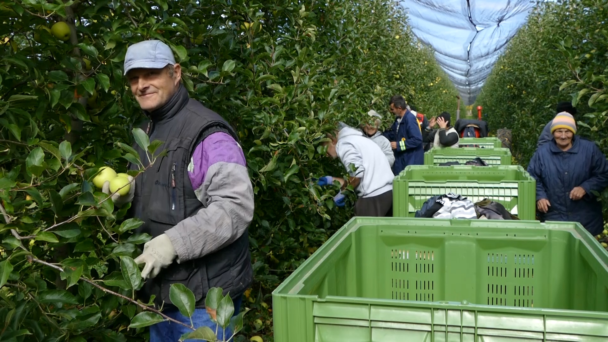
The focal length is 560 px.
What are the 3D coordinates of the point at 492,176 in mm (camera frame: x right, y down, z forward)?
(1492, 41, 4426)

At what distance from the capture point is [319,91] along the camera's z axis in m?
3.73

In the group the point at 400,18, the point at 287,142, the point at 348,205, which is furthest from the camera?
the point at 400,18

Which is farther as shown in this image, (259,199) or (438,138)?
(438,138)

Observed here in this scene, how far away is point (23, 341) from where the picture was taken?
1.58m

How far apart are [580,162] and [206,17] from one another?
354 centimetres

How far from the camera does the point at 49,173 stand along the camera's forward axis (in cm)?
167

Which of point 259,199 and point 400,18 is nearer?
point 259,199

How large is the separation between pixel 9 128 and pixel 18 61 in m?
0.27

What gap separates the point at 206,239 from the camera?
185 cm

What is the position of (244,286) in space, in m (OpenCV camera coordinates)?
(-0.22, 0.44, 2.12)

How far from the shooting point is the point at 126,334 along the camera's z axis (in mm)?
2322

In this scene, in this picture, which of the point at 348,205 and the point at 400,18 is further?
the point at 400,18

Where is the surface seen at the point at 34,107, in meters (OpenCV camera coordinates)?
(-0.99, -0.23, 2.06)

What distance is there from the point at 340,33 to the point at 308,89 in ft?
5.44

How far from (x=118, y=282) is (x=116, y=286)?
1.57ft

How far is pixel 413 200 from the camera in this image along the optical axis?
3.79 metres

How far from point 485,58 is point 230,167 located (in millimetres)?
22203

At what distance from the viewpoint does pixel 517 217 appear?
336cm

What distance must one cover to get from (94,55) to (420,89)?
13291mm

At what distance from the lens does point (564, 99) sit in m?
7.43

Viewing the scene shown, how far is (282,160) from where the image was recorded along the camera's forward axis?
11.6 ft

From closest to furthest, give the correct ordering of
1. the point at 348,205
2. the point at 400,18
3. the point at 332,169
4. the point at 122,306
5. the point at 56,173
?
the point at 56,173 → the point at 122,306 → the point at 332,169 → the point at 348,205 → the point at 400,18
